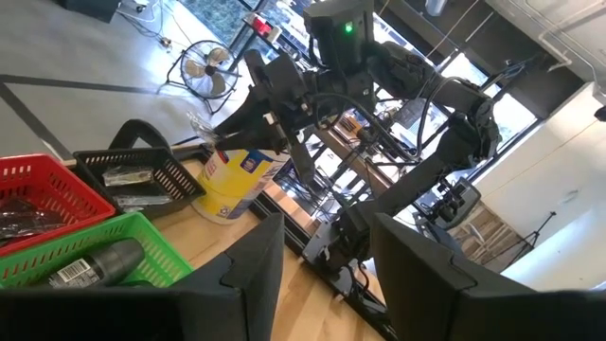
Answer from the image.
The remaining forward travel before the fingers are even with the green tray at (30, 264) is 12.7 centimetres.
The off-center distance of the green tray from the gripper centerline is 25.3 centimetres to the left.
To be aimed dead at the green tray, I should move in my camera view down.
